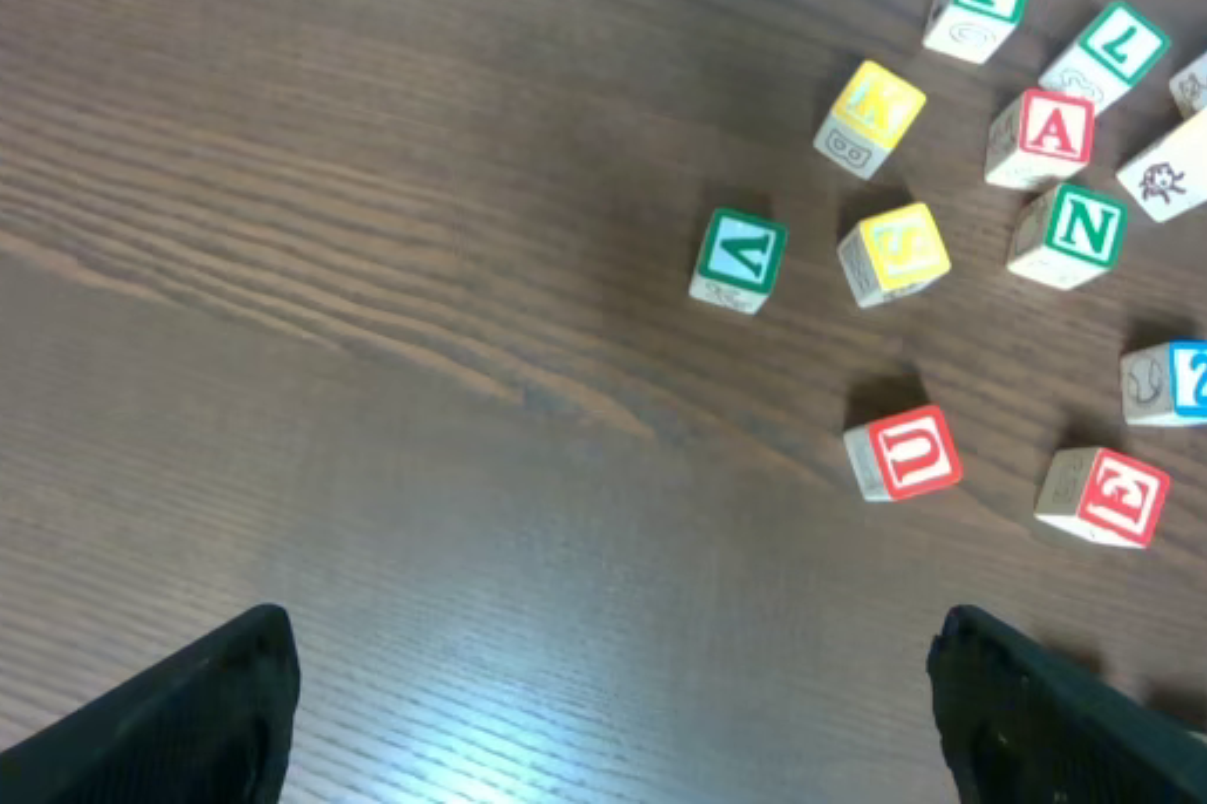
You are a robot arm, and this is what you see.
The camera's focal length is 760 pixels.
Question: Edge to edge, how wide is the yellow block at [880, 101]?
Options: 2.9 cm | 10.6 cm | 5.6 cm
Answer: 2.9 cm

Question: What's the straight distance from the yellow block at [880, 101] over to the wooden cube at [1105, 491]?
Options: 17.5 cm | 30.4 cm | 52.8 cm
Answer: 17.5 cm

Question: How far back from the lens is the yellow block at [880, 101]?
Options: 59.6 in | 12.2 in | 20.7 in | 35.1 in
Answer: 12.2 in

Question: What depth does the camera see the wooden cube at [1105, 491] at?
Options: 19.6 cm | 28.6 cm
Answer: 28.6 cm

